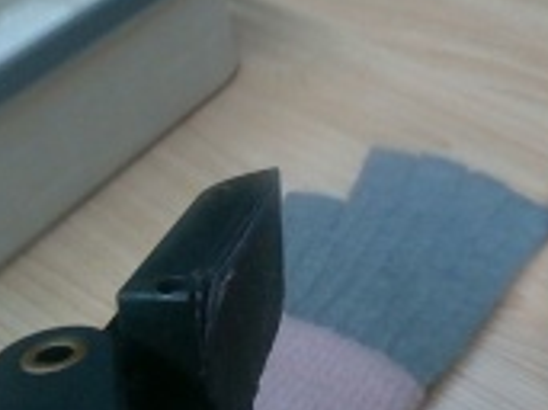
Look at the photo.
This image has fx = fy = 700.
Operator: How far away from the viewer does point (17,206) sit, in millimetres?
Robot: ~322 millimetres
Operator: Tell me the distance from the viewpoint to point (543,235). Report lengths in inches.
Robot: ~10.9 inches
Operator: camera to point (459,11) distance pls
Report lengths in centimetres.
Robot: ~40.0 centimetres
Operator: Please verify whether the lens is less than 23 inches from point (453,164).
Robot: Yes
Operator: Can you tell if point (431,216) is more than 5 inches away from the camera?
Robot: Yes
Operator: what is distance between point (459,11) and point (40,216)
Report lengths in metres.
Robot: ~0.253 metres
